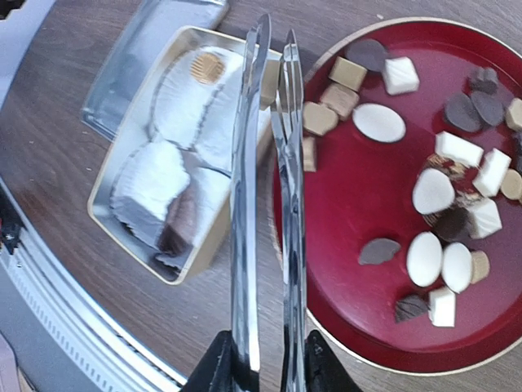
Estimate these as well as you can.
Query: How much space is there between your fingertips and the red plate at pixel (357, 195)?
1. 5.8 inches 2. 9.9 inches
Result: 1
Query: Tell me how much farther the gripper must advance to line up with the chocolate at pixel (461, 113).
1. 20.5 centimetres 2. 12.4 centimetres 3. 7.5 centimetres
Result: 2
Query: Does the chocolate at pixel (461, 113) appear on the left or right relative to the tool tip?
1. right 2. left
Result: 1
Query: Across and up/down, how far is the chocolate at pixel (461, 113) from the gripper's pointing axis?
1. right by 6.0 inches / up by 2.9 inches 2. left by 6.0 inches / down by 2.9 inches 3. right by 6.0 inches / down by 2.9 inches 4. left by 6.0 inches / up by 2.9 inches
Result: 1
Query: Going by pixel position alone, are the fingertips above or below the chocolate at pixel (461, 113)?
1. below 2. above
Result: 1
